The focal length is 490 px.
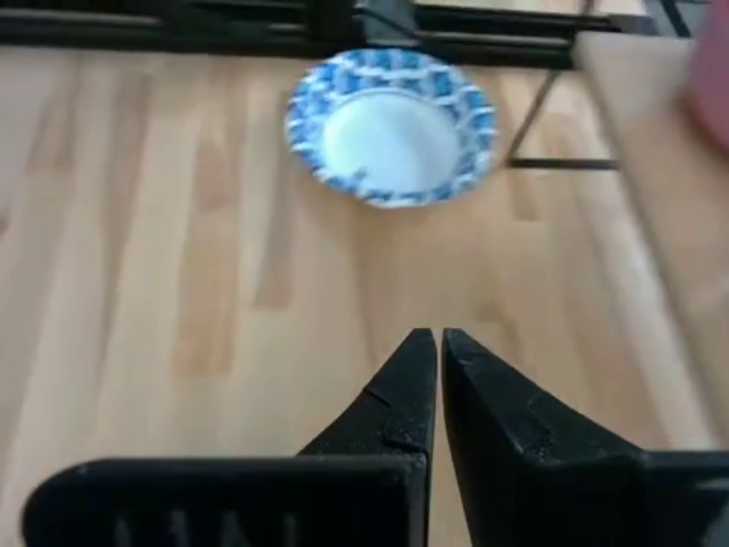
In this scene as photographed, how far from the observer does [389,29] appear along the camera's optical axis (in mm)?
505

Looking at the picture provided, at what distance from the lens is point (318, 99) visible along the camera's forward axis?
0.451m

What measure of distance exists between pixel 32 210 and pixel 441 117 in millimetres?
361

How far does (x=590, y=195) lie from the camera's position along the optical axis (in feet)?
1.514

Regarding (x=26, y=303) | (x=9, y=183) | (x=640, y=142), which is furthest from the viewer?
(x=9, y=183)

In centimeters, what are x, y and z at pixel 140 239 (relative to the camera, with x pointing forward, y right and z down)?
(40.8, -17.9, -2.8)

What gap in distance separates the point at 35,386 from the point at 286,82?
34.1cm

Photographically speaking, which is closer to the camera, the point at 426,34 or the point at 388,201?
the point at 388,201

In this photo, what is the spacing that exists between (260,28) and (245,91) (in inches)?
2.93

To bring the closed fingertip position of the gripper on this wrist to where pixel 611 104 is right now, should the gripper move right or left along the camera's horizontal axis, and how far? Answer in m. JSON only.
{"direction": "right", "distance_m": 0.144}

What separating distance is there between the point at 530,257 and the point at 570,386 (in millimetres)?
115

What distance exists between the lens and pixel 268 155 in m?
0.456

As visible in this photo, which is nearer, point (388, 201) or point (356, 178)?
point (388, 201)

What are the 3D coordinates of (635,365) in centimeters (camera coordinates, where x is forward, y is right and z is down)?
(38.3, 21.9, 7.4)

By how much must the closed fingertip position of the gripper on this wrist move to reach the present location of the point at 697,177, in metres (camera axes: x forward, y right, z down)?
(0.178, 0.186, -0.077)

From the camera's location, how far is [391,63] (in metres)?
0.469

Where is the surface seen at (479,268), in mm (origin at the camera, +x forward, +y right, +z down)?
(416, 98, -5)

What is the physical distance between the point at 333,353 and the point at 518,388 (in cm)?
30.5

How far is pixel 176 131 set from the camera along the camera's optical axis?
46.2cm

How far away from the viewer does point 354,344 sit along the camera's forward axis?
378 millimetres

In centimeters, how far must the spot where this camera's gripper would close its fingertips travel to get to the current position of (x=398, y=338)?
27.6

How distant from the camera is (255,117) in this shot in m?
0.476

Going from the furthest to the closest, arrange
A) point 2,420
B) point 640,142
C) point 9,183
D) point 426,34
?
1. point 426,34
2. point 9,183
3. point 2,420
4. point 640,142

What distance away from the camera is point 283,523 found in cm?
3.5

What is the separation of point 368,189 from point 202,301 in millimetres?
155

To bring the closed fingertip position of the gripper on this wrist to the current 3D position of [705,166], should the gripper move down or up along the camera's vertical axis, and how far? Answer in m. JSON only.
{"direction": "up", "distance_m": 0.085}

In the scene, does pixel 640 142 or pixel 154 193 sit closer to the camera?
pixel 640 142
